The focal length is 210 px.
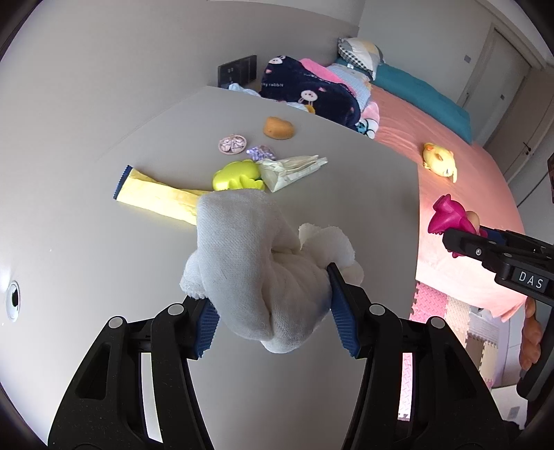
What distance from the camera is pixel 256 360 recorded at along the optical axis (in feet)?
0.497

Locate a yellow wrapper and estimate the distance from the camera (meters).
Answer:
(155,193), 0.203 meters

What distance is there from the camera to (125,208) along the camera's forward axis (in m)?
0.212

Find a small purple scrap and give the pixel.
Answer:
(261, 151)

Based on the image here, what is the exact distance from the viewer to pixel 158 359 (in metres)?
0.047

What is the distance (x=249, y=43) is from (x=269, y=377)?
0.699 meters

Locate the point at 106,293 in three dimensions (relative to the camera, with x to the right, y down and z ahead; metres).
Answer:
(-0.175, 0.074, 0.156)

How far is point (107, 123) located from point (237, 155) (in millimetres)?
239

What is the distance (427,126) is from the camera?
1.145 m

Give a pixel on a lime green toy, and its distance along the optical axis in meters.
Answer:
[235, 174], 0.219 meters

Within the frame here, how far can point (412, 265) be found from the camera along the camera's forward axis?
22.0 centimetres

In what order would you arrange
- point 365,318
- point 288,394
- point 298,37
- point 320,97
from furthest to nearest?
point 298,37 → point 320,97 → point 288,394 → point 365,318

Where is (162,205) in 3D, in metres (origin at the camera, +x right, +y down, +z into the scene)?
(-0.122, -0.016, 0.203)

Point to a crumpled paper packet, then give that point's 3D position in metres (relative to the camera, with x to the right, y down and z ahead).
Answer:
[294,170], at (0.019, -0.056, 0.234)

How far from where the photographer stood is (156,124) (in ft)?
1.009

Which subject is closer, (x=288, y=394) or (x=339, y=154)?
(x=288, y=394)

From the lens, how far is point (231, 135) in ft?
0.920

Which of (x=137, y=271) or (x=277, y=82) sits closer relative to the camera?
(x=137, y=271)

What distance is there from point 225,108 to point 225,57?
213 millimetres

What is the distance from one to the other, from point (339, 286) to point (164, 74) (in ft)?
1.448

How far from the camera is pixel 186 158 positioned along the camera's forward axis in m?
0.266

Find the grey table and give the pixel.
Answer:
[86, 242]
